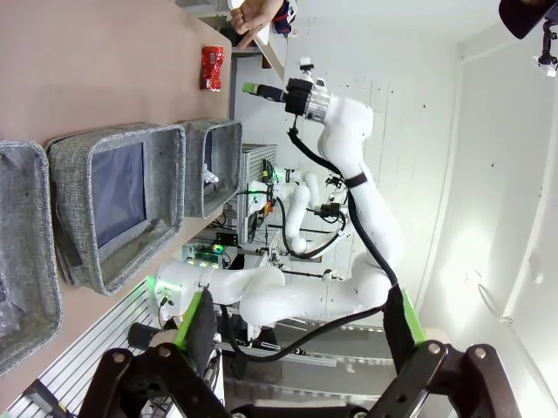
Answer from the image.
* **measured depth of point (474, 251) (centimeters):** 250
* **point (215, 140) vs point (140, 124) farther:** point (215, 140)
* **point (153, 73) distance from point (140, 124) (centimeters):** 12
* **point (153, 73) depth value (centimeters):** 55
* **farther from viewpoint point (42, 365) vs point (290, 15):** point (290, 15)
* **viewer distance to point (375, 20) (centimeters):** 276
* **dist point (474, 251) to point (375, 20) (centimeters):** 249
